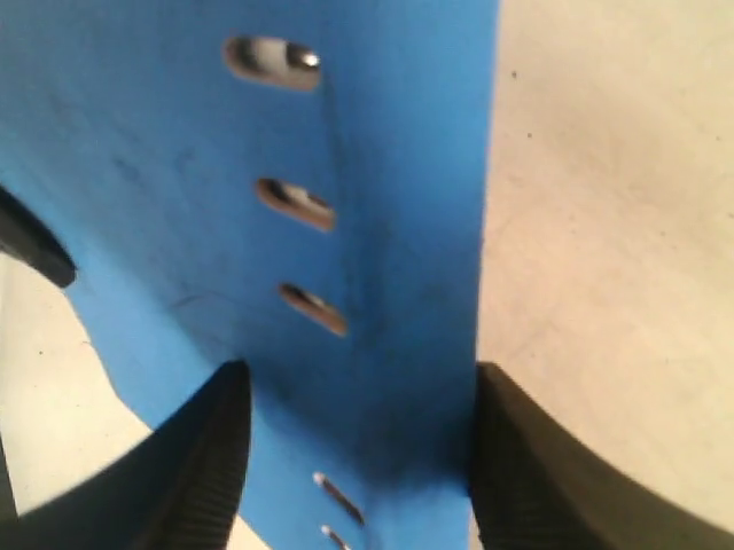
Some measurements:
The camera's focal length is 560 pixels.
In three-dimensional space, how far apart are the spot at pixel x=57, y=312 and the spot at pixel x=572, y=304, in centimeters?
32.7 cm.
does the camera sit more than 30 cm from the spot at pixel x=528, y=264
No.
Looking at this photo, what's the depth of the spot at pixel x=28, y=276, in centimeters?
39.4 cm.
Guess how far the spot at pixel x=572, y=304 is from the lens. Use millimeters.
140 mm.
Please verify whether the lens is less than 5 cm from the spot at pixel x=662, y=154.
No.
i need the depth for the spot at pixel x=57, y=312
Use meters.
0.357 m.
